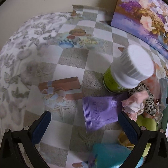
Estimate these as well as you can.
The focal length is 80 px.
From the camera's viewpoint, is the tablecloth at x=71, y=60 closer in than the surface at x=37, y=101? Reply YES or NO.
NO
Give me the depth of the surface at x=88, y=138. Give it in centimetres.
13.4 cm
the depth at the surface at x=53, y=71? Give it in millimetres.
172 mm
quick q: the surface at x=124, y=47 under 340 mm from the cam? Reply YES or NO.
YES
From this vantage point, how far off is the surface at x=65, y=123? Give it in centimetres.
14.1 cm
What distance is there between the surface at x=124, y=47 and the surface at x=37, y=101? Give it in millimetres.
290 mm
